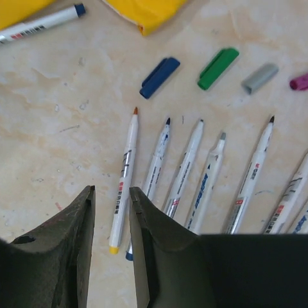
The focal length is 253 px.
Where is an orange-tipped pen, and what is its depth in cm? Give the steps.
Pixel: (126, 173)
Edge pixels: (113, 254), (137, 110)
Apparent size = √((137 − 113)² + (254 − 110)²) = 146 px
Actual size ≈ 13.4 cm
Depth = focal length × actual size / apparent size = 253 × 13.4 / 146 = 23.2 cm
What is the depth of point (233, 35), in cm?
22.5
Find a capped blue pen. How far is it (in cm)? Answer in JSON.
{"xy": [10, 35], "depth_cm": 21.6}
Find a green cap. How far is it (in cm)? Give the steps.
Pixel: (218, 68)
Edge pixels: (198, 86), (233, 47)
Apparent size = √((233 − 198)² + (86 − 47)²) = 52 px
Actual size ≈ 4.4 cm
Depth = focal length × actual size / apparent size = 253 × 4.4 / 52 = 21.4 cm
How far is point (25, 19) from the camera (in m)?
0.22
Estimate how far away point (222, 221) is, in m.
0.24
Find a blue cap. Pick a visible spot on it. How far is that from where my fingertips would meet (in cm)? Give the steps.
Where the fingertips would meet: at (113, 190), depth ≈ 14.9 cm
Blue cap: at (159, 77), depth ≈ 21.7 cm
Forward = object depth − fingertip depth = 21.7 − 14.9 = 6.8 cm
Right of the fingertips ≈ 3.9 cm
Down from the fingertips ≈ -8.8 cm
Total distance = √(forward² + right² + down²) = √(6.8² + 3.9² + (-8.8)²) = 11.8 cm
